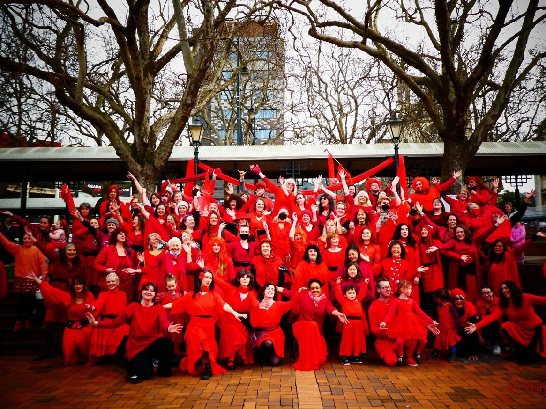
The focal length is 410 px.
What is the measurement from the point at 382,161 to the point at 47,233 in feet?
30.6

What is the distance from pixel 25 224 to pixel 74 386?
3346mm

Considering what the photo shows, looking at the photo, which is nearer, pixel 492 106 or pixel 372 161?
pixel 492 106

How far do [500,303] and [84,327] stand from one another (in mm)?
6031

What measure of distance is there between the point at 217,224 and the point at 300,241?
5.04ft

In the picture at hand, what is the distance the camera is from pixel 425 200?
8.51 meters

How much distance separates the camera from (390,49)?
9.99m

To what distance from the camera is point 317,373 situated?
5358mm

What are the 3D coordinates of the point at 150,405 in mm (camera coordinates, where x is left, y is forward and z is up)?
(1306, 4445, -2147)

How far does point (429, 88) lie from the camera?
10.8 m

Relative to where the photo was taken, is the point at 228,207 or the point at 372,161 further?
the point at 372,161

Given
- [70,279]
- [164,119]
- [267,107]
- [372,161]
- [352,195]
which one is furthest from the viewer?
[267,107]

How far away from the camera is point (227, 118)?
125 feet

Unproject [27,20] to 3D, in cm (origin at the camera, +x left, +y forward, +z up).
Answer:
(367, 627, 276)

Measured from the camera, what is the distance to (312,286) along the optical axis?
19.5ft

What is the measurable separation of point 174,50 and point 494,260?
8.76m

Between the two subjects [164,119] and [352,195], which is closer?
[352,195]

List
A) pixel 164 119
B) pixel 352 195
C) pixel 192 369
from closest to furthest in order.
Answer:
pixel 192 369 < pixel 352 195 < pixel 164 119

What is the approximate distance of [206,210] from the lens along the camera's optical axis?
8.19 metres

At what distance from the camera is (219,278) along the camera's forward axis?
6096 mm

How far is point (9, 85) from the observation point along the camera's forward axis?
733cm

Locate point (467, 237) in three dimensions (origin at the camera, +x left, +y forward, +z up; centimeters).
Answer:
(-315, 661, -53)

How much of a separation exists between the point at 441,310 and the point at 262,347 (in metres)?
2.63
